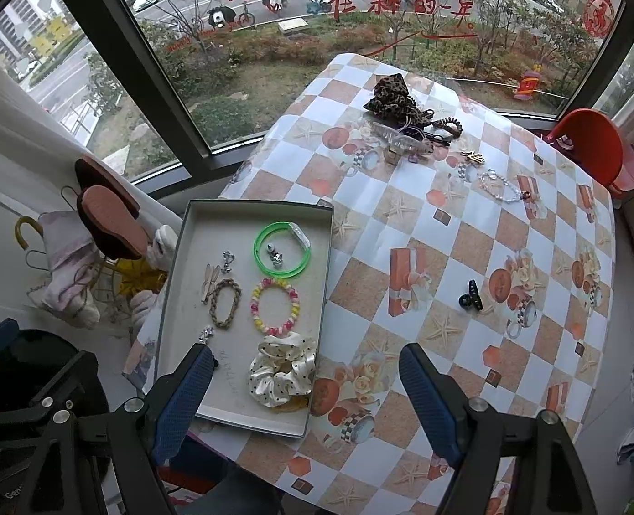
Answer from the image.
Can you see whether point column 106, row 426 or point column 375, row 386 is farther from the camera?
Answer: Point column 375, row 386
Can you see whether point column 434, row 177 or point column 364, row 364 is farther from the camera?
Answer: Point column 434, row 177
Can you see whether point column 217, row 238 or point column 352, row 373 is farther from the camera?
Answer: Point column 217, row 238
I'd like to know the distance between point column 364, row 364 and point column 434, row 177. (in cm)
Answer: Roughly 30.1cm
what is distance of point column 343, row 502 to the camera
(in cm)
Answer: Roughly 26.7cm
How far off is point column 106, row 426 from point column 375, row 386? (in cm)
Answer: Roughly 31.9cm
